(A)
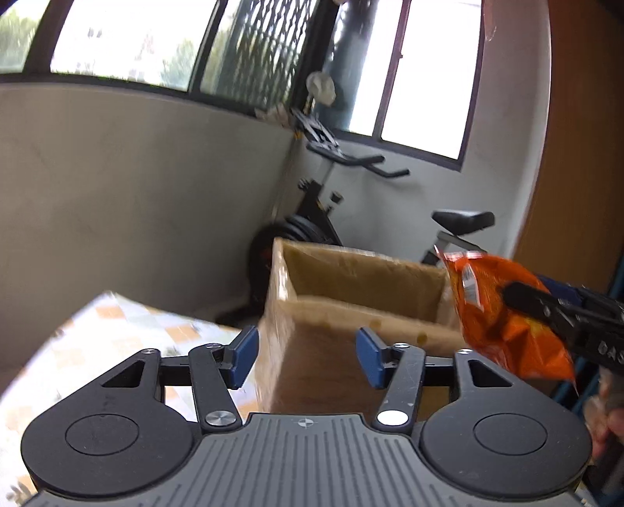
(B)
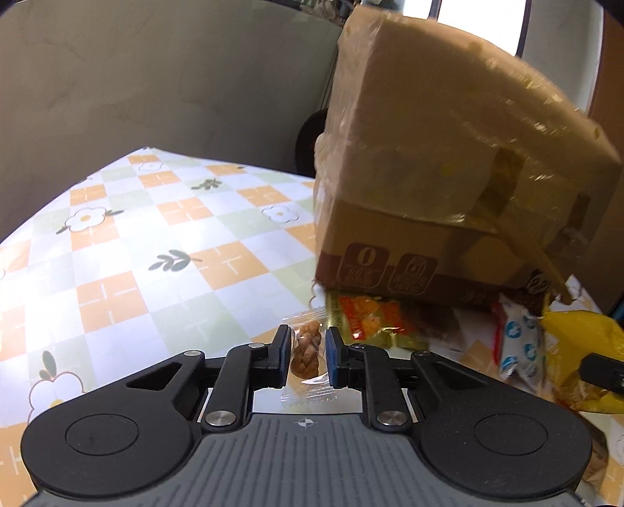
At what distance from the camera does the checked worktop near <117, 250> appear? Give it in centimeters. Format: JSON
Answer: {"answer_cm": 23.0}
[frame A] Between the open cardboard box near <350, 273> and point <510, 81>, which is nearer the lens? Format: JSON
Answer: {"answer": "open cardboard box near <350, 273>"}
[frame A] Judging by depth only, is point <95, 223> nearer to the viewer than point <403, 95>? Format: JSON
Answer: {"answer": true}
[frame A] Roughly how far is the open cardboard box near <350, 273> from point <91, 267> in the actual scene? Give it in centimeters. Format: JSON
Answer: {"answer_cm": 97.4}
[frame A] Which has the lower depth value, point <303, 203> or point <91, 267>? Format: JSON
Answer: {"answer": "point <91, 267>"}
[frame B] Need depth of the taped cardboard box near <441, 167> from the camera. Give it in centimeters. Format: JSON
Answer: {"answer_cm": 17.2}
